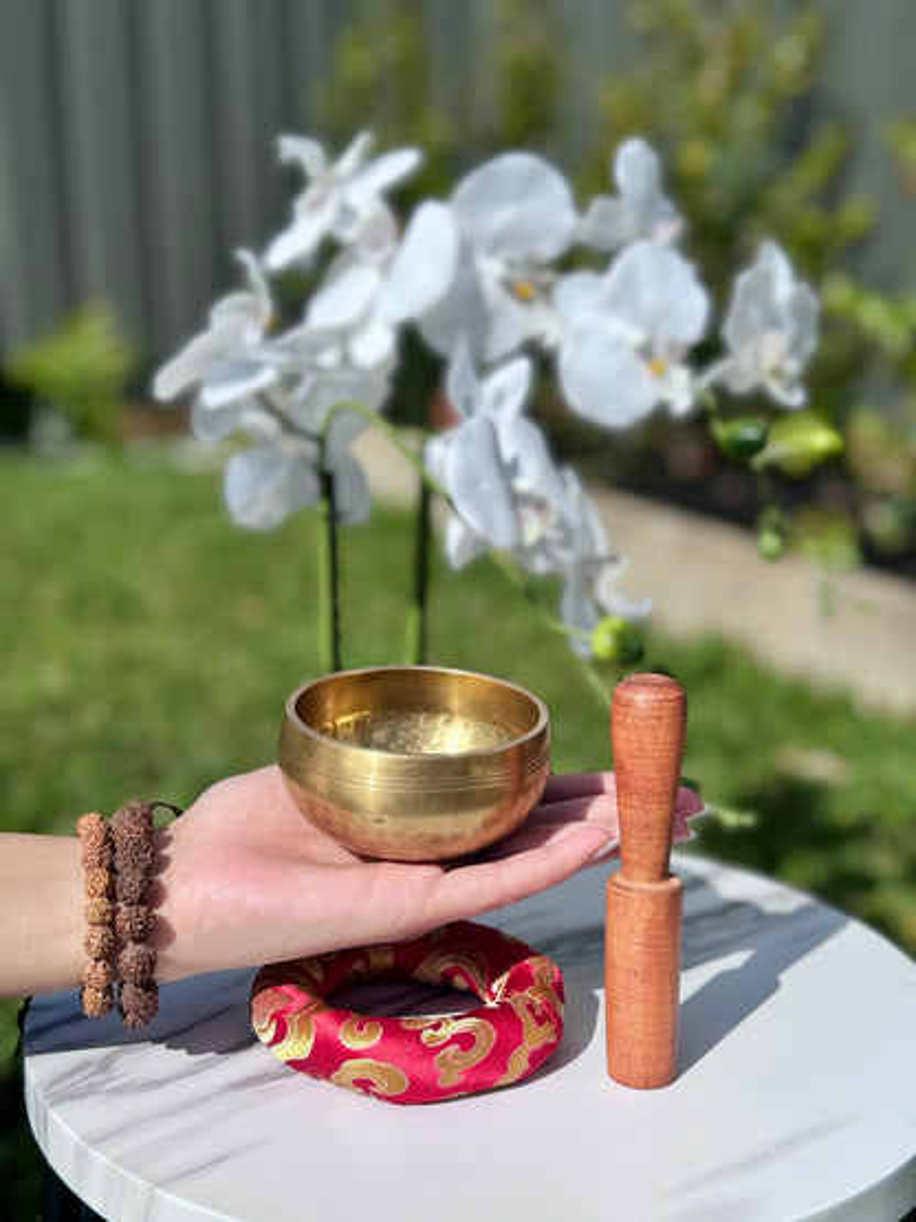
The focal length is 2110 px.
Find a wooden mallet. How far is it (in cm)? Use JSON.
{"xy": [646, 886], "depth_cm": 70.5}
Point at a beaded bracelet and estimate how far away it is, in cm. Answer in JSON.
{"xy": [120, 912], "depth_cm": 72.0}
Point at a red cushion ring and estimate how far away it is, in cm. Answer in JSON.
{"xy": [417, 1040], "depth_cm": 70.6}
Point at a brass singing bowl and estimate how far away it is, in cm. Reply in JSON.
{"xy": [415, 758], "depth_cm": 68.7}
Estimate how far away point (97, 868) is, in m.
0.726
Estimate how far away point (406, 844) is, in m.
0.703
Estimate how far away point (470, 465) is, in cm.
73.9
